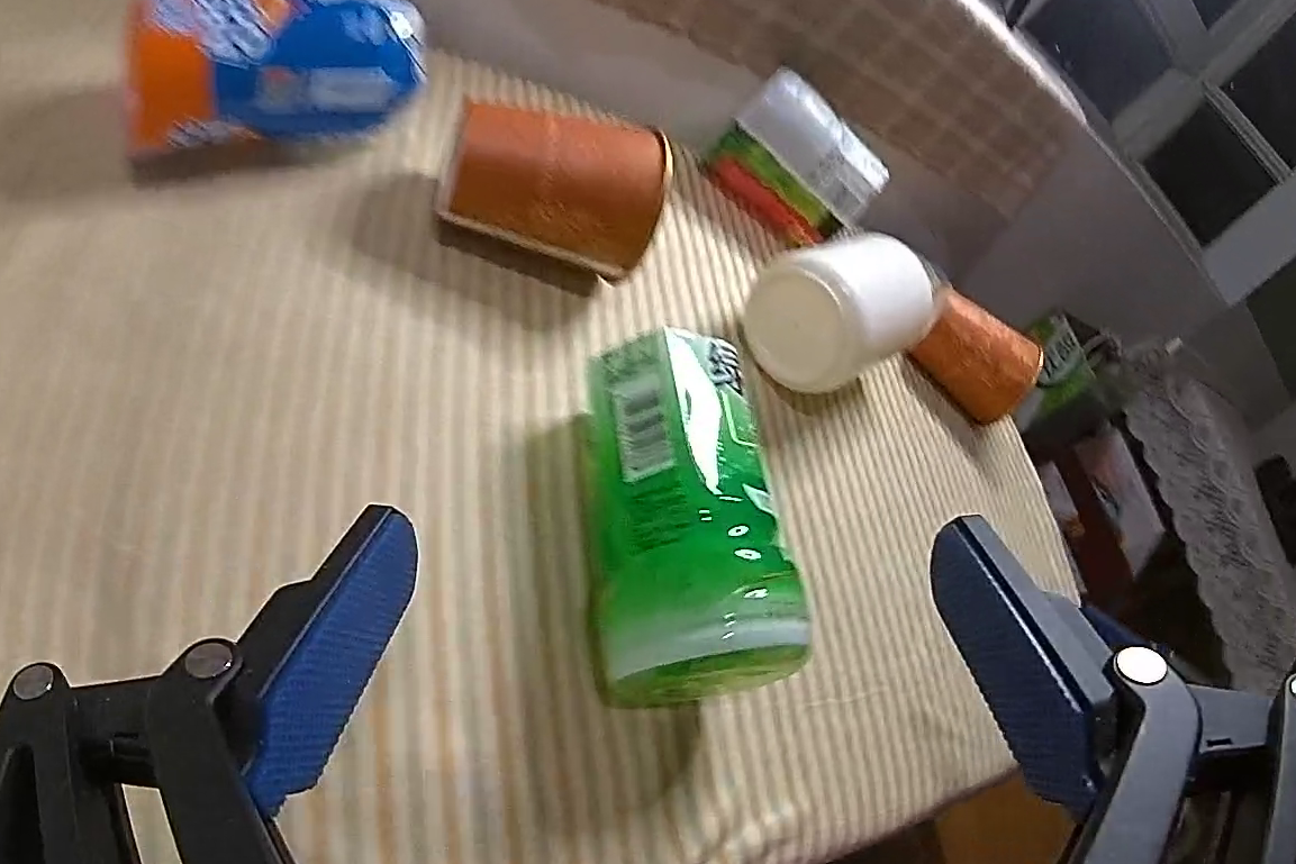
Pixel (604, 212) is 0.049 m above the tabletop.
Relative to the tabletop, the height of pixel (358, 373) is 0.000 m.
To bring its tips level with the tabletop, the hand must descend 0.108 m.
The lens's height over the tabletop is 0.209 m.
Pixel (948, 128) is 0.107 m above the tabletop.
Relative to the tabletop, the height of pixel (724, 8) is 0.093 m.
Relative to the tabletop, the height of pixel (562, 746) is 0.000 m.
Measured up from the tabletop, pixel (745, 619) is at 0.063 m.
